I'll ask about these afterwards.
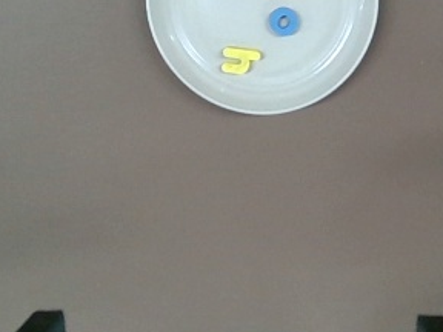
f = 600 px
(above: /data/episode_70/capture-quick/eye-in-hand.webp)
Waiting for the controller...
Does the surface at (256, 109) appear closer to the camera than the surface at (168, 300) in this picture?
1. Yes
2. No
1
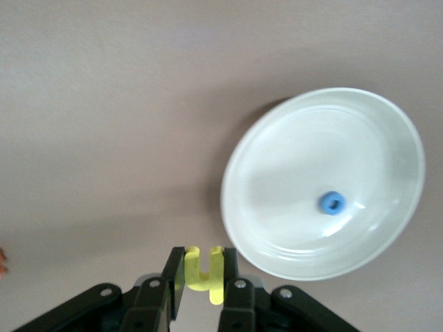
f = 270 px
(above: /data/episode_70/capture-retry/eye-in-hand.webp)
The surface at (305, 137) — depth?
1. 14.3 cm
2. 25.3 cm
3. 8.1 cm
2
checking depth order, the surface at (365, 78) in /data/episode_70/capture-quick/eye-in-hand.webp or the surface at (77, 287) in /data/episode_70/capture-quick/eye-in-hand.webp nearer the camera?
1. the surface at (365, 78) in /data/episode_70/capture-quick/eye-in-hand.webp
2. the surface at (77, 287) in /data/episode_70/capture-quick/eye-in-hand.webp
1
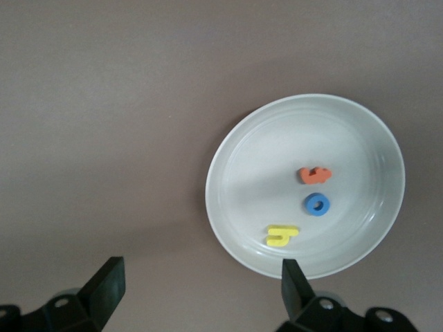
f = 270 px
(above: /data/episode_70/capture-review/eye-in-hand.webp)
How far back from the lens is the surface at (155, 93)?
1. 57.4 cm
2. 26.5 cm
2
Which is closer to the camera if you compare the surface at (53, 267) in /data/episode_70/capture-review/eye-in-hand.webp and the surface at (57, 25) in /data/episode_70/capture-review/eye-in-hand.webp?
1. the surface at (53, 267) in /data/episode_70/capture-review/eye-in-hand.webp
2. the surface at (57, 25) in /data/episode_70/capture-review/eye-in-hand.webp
2
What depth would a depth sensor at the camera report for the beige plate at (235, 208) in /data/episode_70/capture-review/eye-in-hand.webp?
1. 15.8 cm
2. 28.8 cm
2
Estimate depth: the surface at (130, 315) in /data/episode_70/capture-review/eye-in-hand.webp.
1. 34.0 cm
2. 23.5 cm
1
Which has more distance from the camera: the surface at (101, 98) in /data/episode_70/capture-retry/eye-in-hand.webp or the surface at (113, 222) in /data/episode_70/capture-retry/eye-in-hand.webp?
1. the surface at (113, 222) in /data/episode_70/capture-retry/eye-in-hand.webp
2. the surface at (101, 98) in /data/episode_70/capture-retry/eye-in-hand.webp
1
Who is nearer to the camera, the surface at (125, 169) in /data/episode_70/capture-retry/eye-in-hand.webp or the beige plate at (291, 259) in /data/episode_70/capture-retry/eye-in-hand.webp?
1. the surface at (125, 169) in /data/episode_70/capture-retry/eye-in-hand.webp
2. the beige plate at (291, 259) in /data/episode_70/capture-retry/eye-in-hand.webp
1
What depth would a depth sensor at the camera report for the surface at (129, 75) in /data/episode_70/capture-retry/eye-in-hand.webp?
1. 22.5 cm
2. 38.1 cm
1
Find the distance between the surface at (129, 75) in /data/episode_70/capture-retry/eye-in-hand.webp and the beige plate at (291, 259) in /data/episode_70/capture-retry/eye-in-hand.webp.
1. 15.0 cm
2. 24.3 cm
2
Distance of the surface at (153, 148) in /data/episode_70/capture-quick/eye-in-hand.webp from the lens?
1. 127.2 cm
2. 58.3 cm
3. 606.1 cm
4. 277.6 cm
2
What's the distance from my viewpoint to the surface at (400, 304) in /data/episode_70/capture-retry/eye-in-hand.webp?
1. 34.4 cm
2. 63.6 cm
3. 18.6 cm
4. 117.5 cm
1
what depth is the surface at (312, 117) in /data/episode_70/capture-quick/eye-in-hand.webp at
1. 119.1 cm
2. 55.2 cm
2
